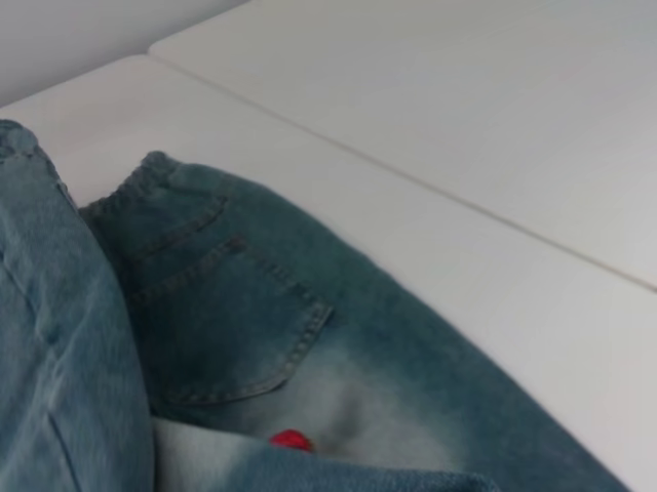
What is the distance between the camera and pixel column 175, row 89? Its depth is about 69.4 centimetres.
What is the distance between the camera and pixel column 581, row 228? Its depth is about 40.9 centimetres.
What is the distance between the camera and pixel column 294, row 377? Its depth is about 34.1 centimetres.
